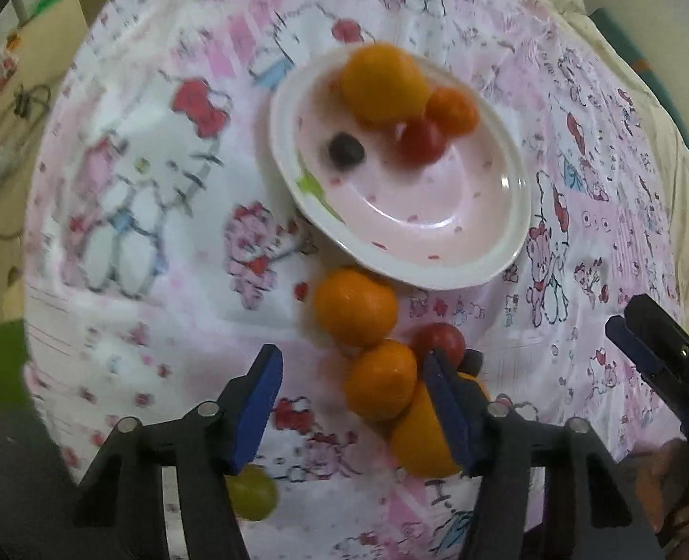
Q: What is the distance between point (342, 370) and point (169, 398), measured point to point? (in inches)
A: 3.7 inches.
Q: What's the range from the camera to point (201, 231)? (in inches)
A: 5.3 inches.
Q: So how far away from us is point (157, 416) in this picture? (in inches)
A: 4.5 inches.
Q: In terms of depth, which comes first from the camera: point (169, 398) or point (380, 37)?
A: Point (169, 398).
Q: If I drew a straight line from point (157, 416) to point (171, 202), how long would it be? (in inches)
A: 4.3 inches.
